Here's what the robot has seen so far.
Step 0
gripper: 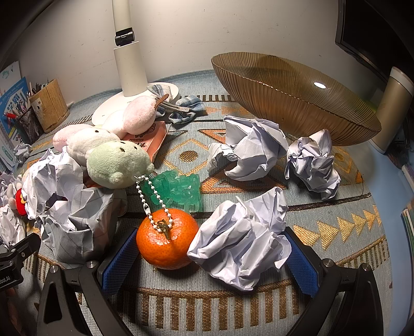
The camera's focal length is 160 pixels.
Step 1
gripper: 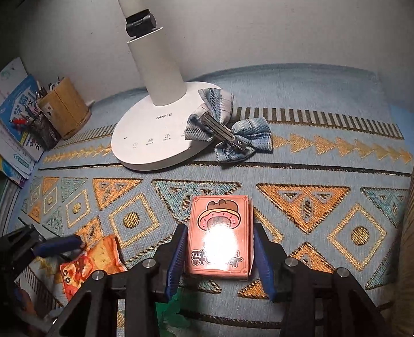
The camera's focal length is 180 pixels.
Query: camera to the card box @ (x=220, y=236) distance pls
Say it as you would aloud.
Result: One hundred ten millimetres.
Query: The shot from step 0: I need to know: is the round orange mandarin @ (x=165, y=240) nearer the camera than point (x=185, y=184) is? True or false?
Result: True.
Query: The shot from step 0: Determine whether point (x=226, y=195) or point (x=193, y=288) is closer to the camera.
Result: Point (x=193, y=288).
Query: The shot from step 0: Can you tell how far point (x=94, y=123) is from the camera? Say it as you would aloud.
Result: One hundred eighty-seven millimetres.
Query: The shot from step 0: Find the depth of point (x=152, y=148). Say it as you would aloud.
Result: One hundred forty-six millimetres.
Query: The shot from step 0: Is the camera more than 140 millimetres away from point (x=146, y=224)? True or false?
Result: False.
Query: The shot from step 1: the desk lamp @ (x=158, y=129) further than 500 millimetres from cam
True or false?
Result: False.
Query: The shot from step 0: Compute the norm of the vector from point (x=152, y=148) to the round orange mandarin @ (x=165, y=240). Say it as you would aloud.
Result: Ninety-six millimetres.
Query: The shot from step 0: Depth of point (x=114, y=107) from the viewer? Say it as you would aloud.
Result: Two hundred eleven millimetres.
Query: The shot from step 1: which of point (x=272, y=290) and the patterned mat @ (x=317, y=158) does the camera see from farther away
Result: The patterned mat @ (x=317, y=158).
